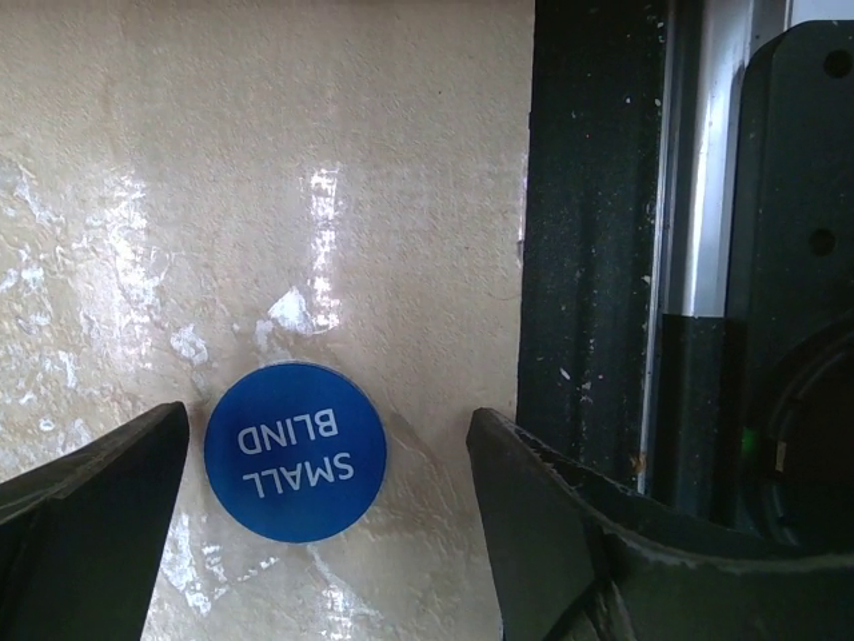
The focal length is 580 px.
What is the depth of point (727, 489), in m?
0.144
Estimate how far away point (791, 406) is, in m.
0.134
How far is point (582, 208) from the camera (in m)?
0.161
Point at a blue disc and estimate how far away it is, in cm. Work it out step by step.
Pixel: (295, 448)
Endpoints: (204, 453), (386, 453)
Apparent span = 386 − 204 = 182 px
Actual span ≈ 4.9 cm
Distance from the camera = focal length × actual span ÷ apparent span = 580 × 4.9 ÷ 182 = 15.6 cm
